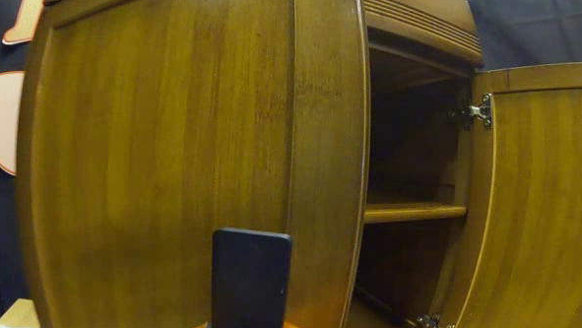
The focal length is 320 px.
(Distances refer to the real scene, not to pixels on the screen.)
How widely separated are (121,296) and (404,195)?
1.524ft

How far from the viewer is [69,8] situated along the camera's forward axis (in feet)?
0.583

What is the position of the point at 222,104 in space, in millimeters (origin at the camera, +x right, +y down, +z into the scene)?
(-35, -36, 160)

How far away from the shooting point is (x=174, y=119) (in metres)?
0.164

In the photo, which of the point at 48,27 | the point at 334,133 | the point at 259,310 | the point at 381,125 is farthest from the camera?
the point at 381,125

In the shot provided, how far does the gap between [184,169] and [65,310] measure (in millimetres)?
189

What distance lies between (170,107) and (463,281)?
0.445m

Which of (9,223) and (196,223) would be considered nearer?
(196,223)

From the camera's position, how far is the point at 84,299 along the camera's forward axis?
7.05 inches

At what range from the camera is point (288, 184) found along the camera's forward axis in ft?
0.505

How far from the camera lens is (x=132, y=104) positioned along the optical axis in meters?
0.168

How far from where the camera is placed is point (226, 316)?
0.328 feet

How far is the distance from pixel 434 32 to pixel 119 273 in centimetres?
44.2

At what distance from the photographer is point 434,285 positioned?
1.424 ft

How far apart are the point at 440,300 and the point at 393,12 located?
46.1 cm

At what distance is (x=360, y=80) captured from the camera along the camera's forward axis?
5.47 inches

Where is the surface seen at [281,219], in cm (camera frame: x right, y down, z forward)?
(-0.4, 3.1, 15.4)

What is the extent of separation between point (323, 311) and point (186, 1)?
0.212 m

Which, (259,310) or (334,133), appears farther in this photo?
(334,133)

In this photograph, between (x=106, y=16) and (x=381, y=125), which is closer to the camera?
(x=106, y=16)

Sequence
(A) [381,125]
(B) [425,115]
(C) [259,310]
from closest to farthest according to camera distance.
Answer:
(C) [259,310]
(B) [425,115]
(A) [381,125]

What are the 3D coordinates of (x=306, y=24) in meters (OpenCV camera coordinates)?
(0.011, -0.080, 0.146)

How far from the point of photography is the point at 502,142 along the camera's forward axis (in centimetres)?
34.6
